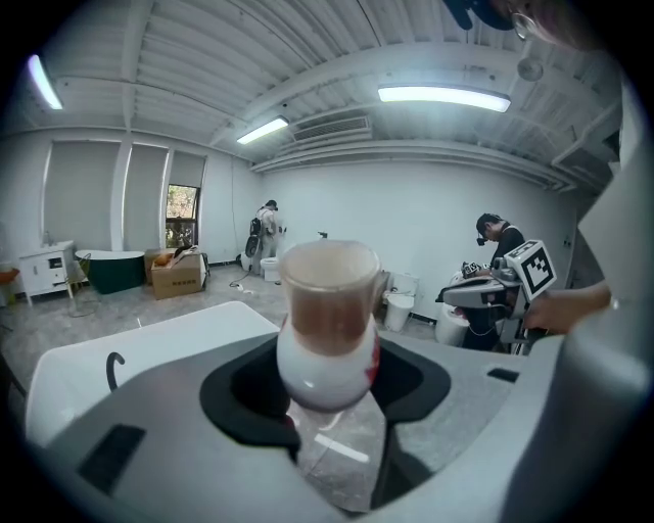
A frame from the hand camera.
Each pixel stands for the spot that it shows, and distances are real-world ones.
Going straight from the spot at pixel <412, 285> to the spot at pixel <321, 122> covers 9.8 feet.
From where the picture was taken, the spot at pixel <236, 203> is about 11.7 feet away.
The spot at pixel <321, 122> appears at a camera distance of 6.7 feet.
